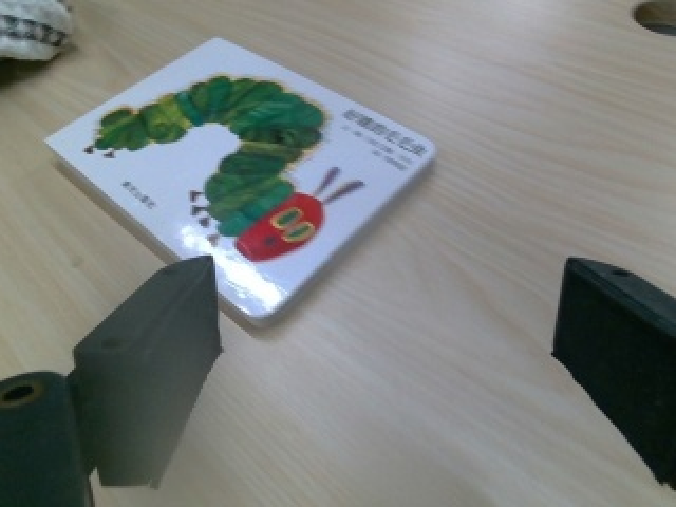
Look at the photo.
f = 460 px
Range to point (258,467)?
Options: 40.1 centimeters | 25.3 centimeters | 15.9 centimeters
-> 15.9 centimeters
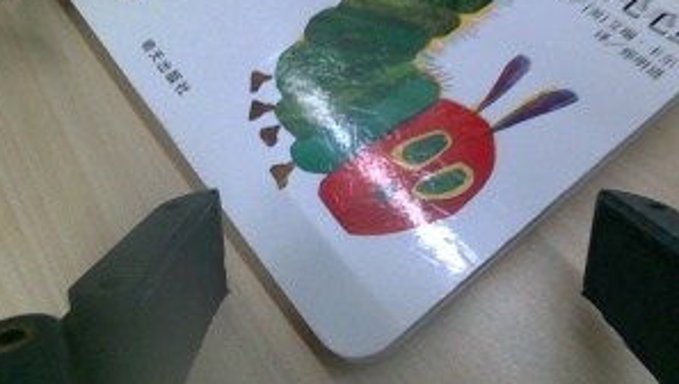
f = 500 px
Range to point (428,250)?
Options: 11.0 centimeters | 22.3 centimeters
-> 11.0 centimeters
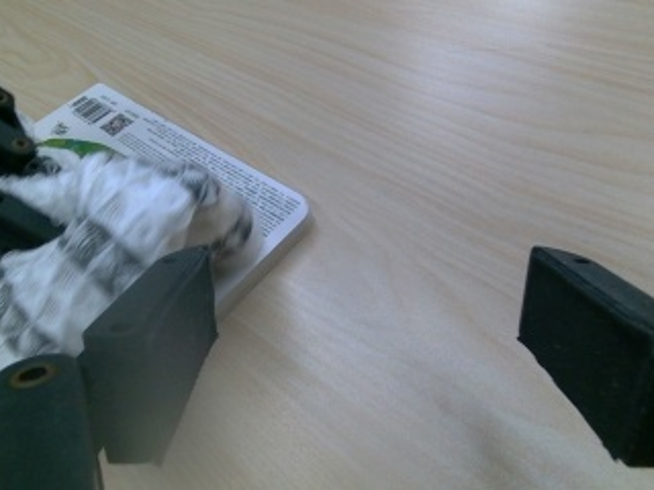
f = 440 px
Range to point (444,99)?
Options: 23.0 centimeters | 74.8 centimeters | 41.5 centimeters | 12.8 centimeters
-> 23.0 centimeters
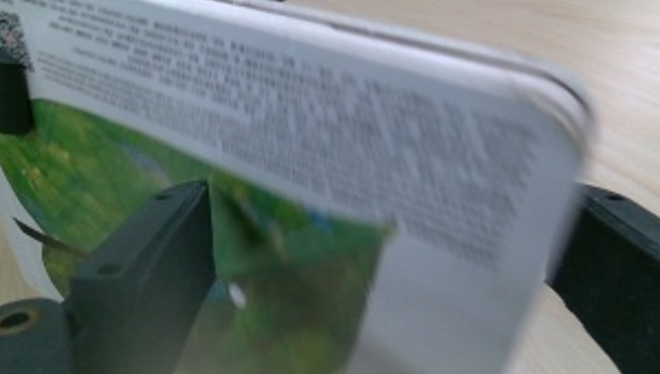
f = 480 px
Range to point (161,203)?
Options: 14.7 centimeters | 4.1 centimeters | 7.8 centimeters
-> 7.8 centimeters
